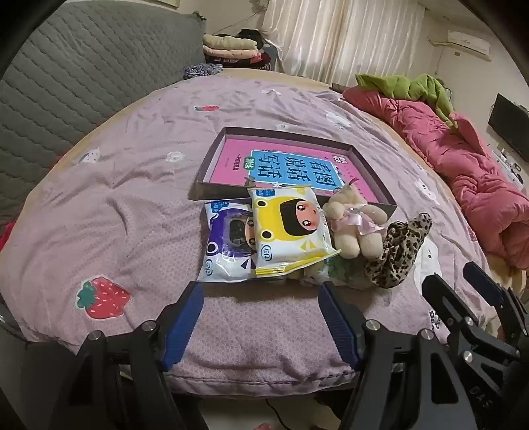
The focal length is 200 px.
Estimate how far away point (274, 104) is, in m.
0.58
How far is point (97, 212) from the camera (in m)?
0.21
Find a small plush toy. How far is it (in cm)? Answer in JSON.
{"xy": [357, 221], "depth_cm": 18.1}
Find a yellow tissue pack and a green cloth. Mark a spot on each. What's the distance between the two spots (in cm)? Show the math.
Yellow tissue pack: at (293, 236), depth ~ 18.6 cm
Green cloth: at (395, 90), depth ~ 72.0 cm
Gap in the image plane ~ 103.7 cm
Depth gap = 72.0 - 18.6 = 53.4 cm
Straight-line distance = sqrt(gap in the image plane**2 + depth gap**2) = sqrt(103.7**2 + 53.4**2) = 116.6 cm
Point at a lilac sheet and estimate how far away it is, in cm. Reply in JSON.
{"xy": [120, 218], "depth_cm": 21.9}
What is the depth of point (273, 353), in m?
0.16
